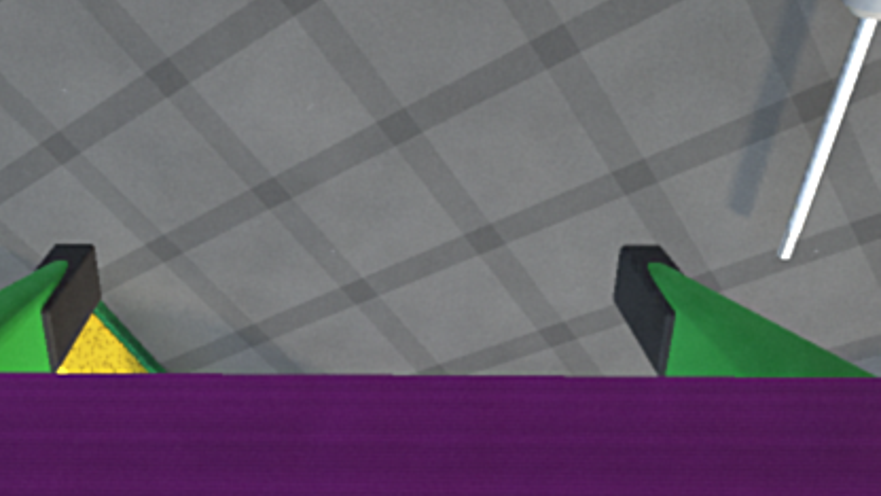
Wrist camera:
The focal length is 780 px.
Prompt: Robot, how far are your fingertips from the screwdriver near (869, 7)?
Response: 125 mm in a straight line.

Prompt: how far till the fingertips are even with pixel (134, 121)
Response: Something like 79 mm.

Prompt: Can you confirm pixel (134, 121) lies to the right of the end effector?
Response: nope

